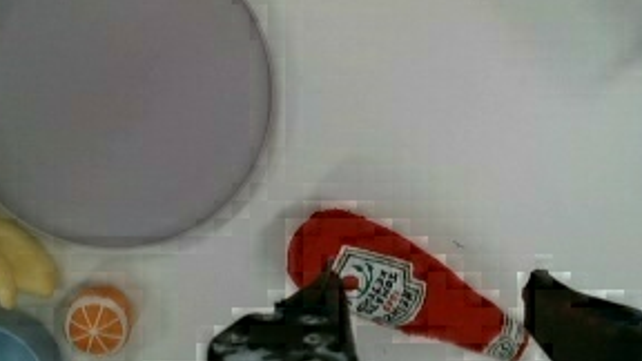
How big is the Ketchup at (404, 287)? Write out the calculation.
Real span ≈ 19.7 cm
Opposite edges: (294, 232), (525, 348)
Span in pixels = √((525 - 294)² + (348 - 232)²) = 258 px
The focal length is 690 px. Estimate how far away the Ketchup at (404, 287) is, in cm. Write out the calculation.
Depth = focal length · real span / span in pixels = 690 · 19.7 / 258 = 52.7 cm
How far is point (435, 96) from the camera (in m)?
0.529
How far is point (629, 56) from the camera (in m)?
0.531
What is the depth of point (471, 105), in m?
0.530
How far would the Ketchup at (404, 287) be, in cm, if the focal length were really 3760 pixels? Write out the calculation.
Depth = focal length · real span / span in pixels = 3760 · 19.7 / 258 = 287.1 cm
